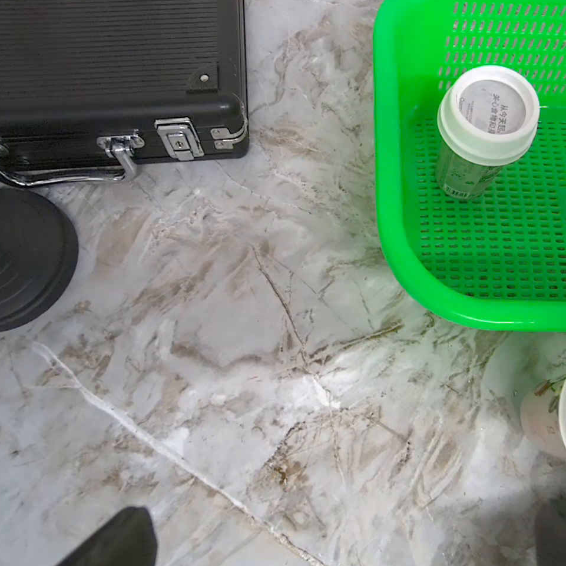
> The green basket at x=386, y=176 is to the right of the end effector, true? Return a boolean.
true
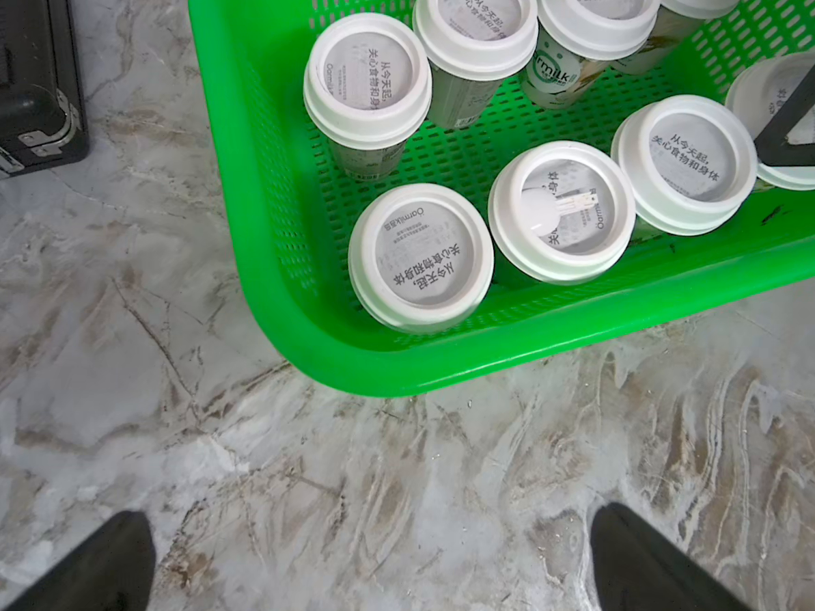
> The corner cup at x=749, y=106 is to the right of the end effector, true? Return a boolean.
true
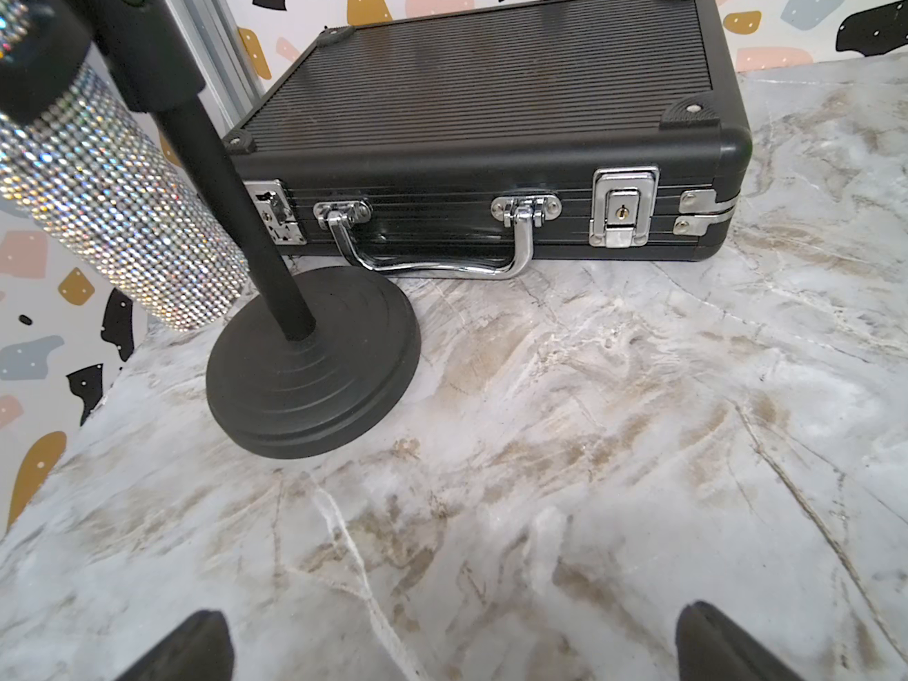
> The glittery microphone at x=83, y=181 is to the right of the end effector, true? Return a boolean.
false
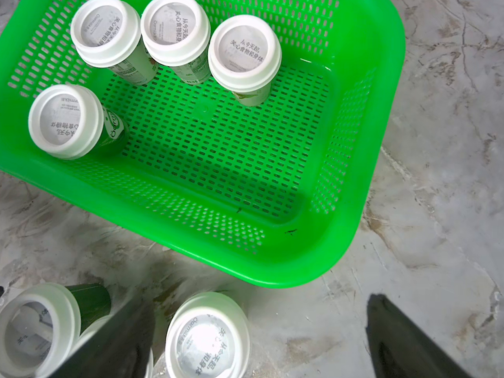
> The green basket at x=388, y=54 is to the right of the end effector, true? Return a boolean.
true
